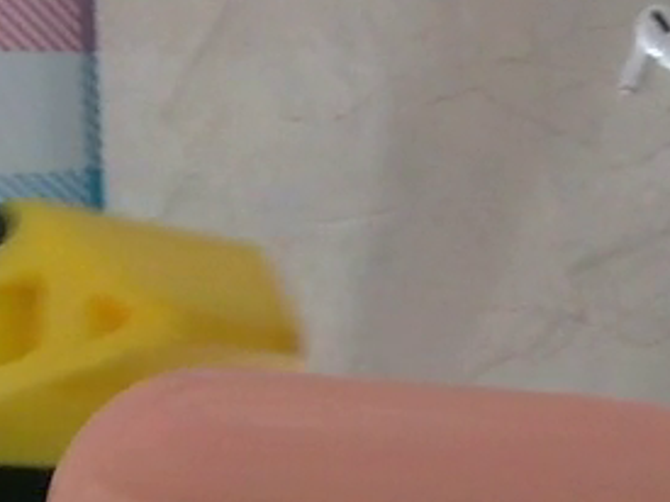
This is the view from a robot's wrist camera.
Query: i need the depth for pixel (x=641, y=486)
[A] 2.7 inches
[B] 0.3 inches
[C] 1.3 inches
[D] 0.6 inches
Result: A
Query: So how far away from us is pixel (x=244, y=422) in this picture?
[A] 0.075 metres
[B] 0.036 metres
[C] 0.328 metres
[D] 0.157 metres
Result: A
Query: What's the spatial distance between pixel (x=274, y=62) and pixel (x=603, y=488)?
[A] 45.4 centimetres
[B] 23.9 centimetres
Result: A
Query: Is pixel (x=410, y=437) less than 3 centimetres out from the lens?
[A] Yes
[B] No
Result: B
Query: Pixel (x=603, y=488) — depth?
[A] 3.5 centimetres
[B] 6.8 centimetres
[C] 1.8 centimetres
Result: B
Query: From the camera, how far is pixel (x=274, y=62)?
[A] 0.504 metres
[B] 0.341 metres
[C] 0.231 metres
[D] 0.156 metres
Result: A
